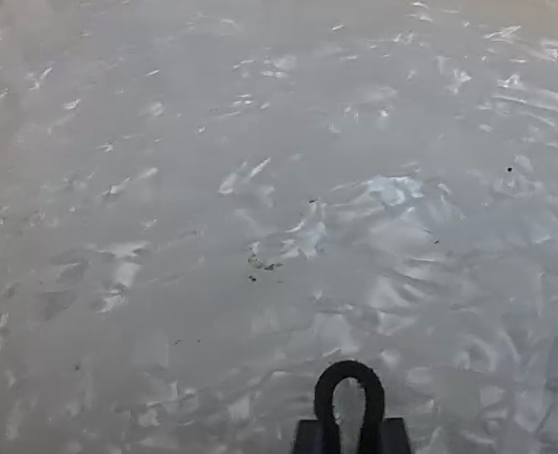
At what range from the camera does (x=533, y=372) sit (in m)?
0.118

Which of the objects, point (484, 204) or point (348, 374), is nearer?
point (348, 374)

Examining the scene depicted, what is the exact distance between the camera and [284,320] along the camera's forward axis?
13.9cm

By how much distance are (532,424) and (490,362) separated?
0.022m

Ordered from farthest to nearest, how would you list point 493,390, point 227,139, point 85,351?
point 227,139
point 85,351
point 493,390

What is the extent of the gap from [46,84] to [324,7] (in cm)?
15.1

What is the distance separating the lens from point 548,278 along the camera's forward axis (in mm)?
133

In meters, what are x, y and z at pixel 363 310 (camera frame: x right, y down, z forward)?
(0.025, 0.024, 0.137)

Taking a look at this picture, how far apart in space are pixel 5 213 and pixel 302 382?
0.490 feet

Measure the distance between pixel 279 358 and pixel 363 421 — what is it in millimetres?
31

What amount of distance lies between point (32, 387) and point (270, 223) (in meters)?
0.099

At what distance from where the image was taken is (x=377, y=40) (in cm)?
20.5

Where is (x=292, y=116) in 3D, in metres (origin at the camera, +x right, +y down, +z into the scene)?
(0.004, -0.044, 0.184)

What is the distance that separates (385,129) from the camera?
0.174 metres

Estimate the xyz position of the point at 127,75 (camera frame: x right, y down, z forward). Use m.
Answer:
(-0.075, -0.076, 0.218)

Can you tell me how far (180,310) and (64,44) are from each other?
199mm

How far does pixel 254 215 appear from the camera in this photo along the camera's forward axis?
0.161 m

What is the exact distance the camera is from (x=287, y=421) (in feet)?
0.402

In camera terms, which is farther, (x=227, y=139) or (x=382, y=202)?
(x=227, y=139)

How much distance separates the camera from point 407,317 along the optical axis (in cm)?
13.4

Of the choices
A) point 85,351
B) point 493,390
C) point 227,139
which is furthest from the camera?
point 227,139

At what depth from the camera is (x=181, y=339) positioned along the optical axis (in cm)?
14.1

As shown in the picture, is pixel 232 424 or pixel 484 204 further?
pixel 484 204
